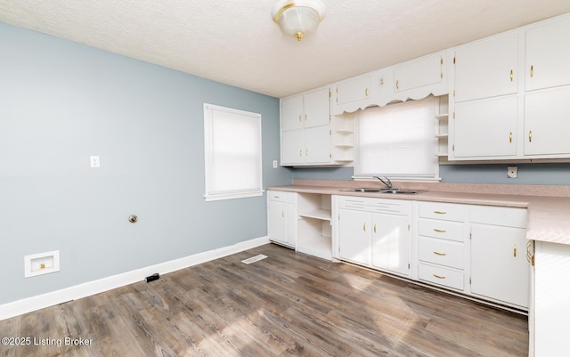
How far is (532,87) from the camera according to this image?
6.92ft

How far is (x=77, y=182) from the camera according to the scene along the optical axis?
2.37m

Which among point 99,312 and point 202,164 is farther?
point 202,164

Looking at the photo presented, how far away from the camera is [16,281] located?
210 centimetres

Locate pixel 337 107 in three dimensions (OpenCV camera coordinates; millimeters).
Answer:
(742, -998, 3459)

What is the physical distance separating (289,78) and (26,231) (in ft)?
10.4

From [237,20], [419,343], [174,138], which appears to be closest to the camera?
[419,343]

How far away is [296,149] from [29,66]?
10.2ft

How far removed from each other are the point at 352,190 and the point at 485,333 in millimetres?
1881

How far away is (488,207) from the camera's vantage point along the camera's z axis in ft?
6.91

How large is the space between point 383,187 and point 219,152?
2.31 meters

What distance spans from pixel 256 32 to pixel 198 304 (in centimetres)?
249

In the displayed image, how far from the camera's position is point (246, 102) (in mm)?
3785

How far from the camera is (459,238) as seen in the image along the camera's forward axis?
2.26m

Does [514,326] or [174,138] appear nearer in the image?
[514,326]

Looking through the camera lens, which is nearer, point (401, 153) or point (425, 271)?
point (425, 271)

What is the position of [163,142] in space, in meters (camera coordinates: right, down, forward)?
(-1.44, -0.42, 2.93)

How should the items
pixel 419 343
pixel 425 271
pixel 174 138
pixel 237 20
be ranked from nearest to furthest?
pixel 419 343 < pixel 237 20 < pixel 425 271 < pixel 174 138

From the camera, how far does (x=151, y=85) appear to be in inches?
111

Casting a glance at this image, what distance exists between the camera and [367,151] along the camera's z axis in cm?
354

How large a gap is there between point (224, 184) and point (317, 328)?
2258 mm

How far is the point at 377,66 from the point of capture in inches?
115

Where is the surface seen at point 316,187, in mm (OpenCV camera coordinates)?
(504, 142, 3939)
